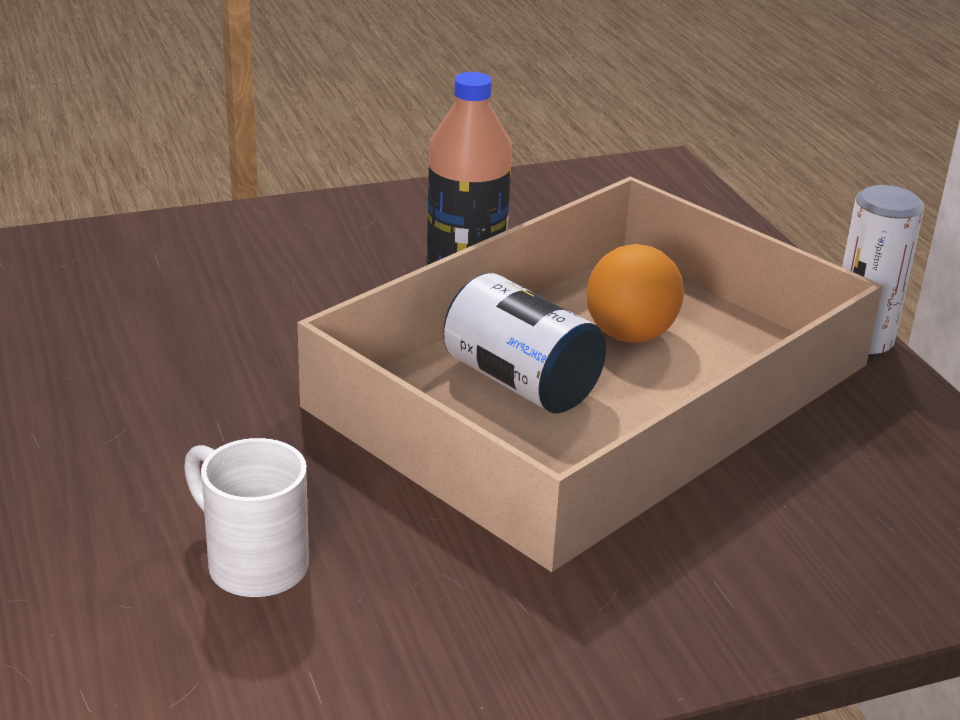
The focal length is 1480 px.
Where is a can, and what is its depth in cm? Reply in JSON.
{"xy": [884, 251], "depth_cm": 116.6}
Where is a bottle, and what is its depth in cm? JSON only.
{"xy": [467, 172], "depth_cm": 120.9}
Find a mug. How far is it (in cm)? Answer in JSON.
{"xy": [252, 528], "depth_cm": 91.6}
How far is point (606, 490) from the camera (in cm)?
98.5
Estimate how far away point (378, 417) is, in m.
1.057
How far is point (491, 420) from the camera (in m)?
1.117
